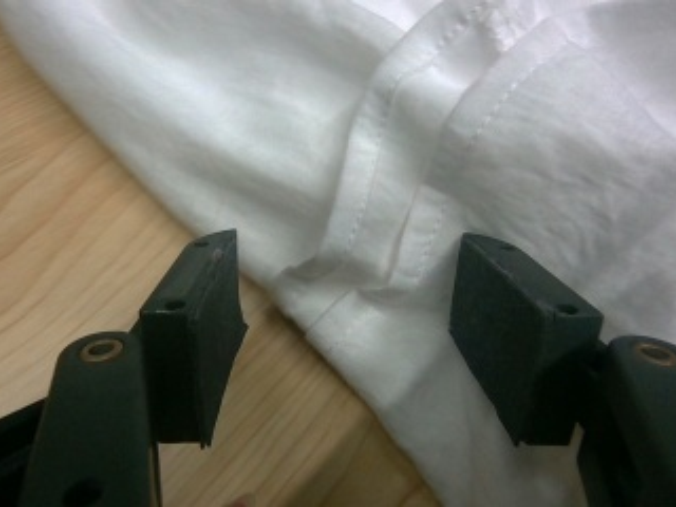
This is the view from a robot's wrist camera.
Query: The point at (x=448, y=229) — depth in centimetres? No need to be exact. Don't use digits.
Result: Eleven centimetres.
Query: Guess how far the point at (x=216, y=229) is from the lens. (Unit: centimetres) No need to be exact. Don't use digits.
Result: Twelve centimetres.
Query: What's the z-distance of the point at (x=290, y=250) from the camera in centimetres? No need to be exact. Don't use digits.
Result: Eleven centimetres.
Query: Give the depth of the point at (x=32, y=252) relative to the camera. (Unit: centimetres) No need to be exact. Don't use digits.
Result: Twelve centimetres.
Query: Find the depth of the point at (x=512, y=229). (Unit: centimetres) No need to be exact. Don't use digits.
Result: Eleven centimetres.
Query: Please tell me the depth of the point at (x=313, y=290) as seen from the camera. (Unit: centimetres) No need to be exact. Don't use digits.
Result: Eleven centimetres.
